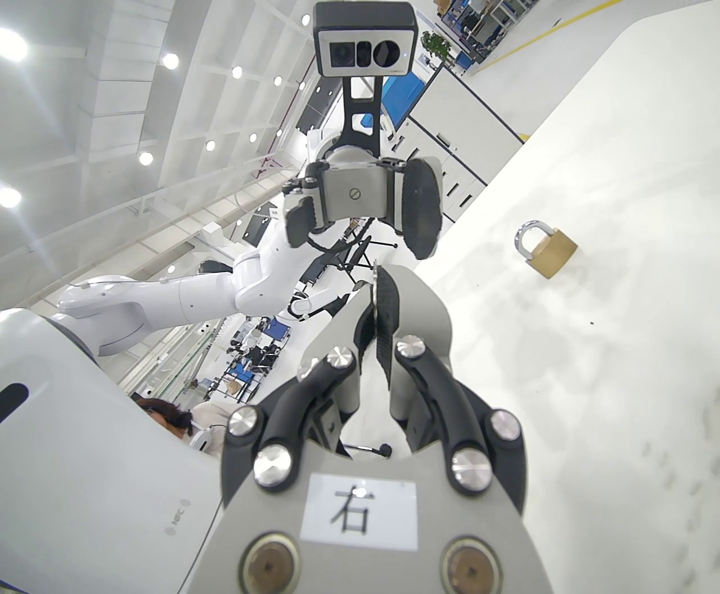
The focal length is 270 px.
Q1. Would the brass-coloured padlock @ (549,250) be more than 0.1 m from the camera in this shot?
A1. yes

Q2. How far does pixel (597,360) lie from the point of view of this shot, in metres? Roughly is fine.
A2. 0.2

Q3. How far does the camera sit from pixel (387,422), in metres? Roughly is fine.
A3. 0.4

